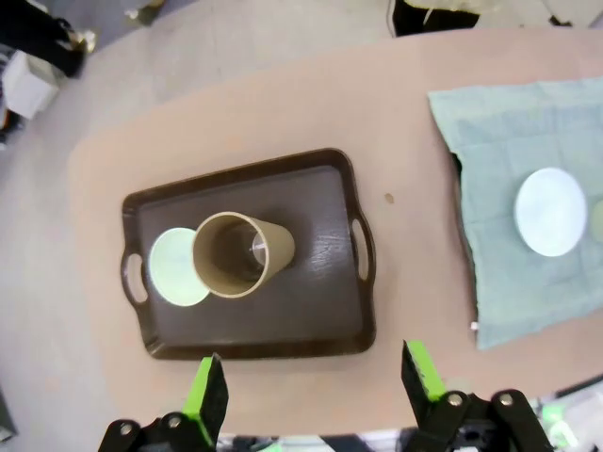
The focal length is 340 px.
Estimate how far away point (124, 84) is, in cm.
162.0
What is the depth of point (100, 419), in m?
1.706
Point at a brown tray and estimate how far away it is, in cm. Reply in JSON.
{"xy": [313, 311], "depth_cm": 48.7}
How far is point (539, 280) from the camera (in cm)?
40.5
